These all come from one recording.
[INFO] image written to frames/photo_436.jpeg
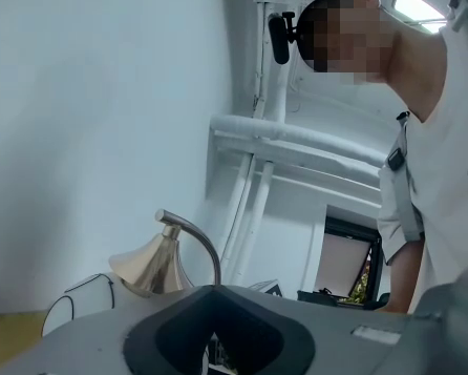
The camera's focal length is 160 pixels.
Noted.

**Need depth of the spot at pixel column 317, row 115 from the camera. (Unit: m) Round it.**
About 1.8 m.

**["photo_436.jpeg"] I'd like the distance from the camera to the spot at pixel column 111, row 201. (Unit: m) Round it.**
About 0.4 m.

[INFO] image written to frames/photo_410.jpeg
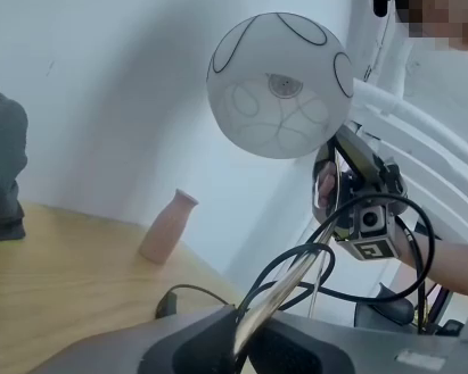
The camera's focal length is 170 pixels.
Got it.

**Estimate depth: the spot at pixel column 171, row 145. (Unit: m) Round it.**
The depth is 0.4 m.

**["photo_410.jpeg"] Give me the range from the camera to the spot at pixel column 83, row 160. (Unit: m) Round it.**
That's 0.2 m.

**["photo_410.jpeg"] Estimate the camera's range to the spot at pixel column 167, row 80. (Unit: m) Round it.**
Depth: 0.3 m.

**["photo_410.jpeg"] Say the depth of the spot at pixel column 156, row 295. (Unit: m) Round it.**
Roughly 0.2 m.

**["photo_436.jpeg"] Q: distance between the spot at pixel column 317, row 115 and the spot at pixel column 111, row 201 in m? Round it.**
Just about 2.1 m.

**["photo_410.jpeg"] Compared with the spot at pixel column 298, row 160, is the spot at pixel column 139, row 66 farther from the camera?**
Nope.

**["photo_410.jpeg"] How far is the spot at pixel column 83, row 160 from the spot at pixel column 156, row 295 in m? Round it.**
About 0.2 m apart.

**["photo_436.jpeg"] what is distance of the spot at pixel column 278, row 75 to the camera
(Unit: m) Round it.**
I'd say 1.4 m.

